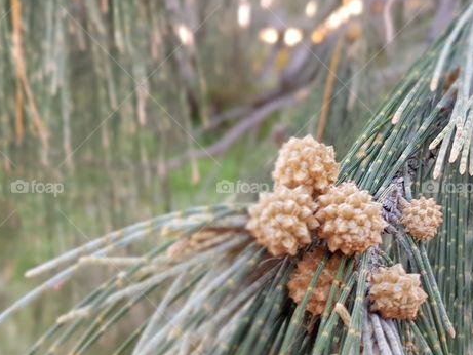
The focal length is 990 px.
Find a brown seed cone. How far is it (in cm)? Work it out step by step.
Position in the image: (349, 220)
Edges: (329, 189), (368, 248)
Apparent size = sqrt((368 - 329)**2 + (248 - 189)**2) = 71 px
Physical size ~ 1.4 cm
Depth = focal length * physical size / apparent size = 990 * 1.4 / 71 = 19.5 cm
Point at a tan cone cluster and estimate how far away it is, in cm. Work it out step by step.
Position in the image: (334, 226)
Edges: (273, 174), (421, 302)
Apparent size = sqrt((421 - 273)**2 + (302 - 174)**2) = 196 px
Physical size ~ 3.9 cm
Depth = focal length * physical size / apparent size = 990 * 3.9 / 196 = 19.7 cm
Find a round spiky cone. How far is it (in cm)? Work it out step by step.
Position in the image: (282, 220)
Edges: (264, 246), (305, 189)
Apparent size = sqrt((305 - 264)**2 + (246 - 189)**2) = 70 px
Physical size ~ 1.4 cm
Depth = focal length * physical size / apparent size = 990 * 1.4 / 70 = 19.8 cm
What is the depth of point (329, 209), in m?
0.196
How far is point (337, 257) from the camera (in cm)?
20.1
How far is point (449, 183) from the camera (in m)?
0.231
